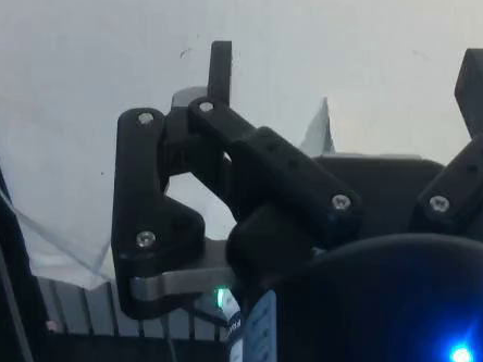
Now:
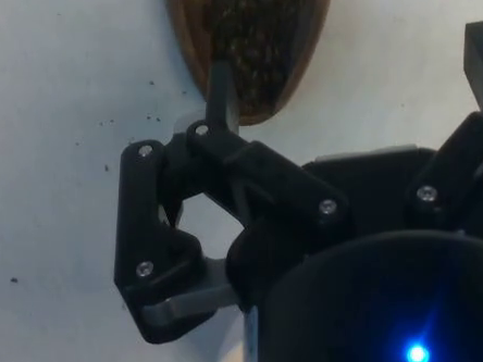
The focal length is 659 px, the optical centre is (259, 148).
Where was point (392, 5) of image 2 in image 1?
out of view
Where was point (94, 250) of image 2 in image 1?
out of view
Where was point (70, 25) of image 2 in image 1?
out of view
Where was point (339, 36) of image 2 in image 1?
out of view
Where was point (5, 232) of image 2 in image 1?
out of view
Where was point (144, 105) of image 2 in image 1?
out of view
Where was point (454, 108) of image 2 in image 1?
out of view
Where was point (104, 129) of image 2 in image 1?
out of view
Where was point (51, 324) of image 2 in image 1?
out of view
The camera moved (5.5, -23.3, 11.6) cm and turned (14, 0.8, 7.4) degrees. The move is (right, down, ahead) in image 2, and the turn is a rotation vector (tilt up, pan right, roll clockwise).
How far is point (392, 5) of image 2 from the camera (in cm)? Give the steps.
In image 1: out of view, so can't triangulate
Estimated depth ≈ 32.7 cm
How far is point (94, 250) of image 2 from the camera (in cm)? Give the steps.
In image 1: out of view, so can't triangulate
Estimated depth ≈ 39.8 cm
